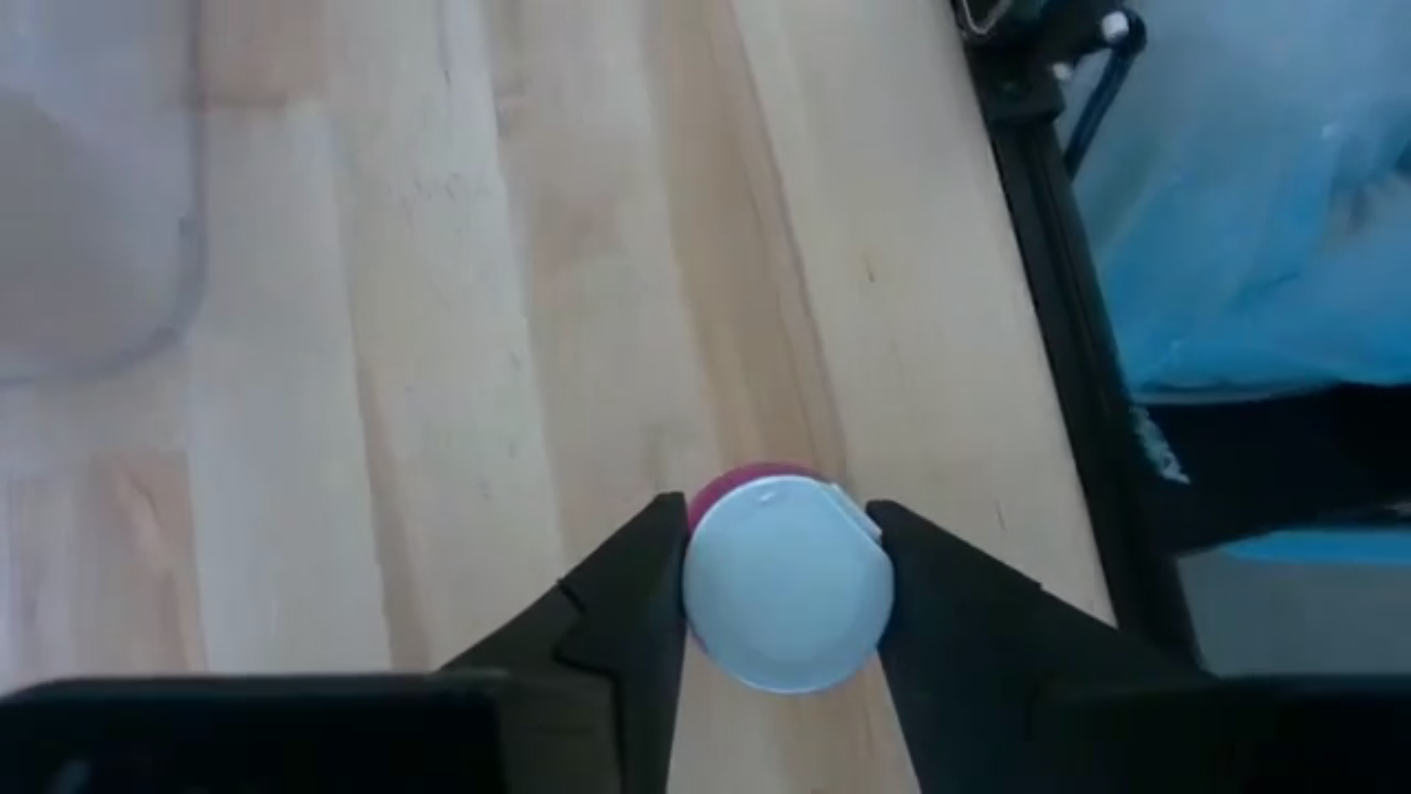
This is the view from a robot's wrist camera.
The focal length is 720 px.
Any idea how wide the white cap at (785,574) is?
The real width of the white cap at (785,574) is roughly 2.6 cm.
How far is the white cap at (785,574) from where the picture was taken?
The white cap at (785,574) is at a depth of 8.9 cm.
